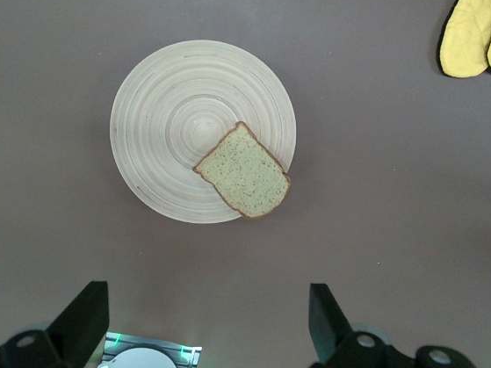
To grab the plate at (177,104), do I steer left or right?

Left.

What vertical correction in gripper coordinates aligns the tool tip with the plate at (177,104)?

Up: 12.1 cm.

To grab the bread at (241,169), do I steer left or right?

Right.

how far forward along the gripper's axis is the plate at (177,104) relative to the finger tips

40.6 cm.

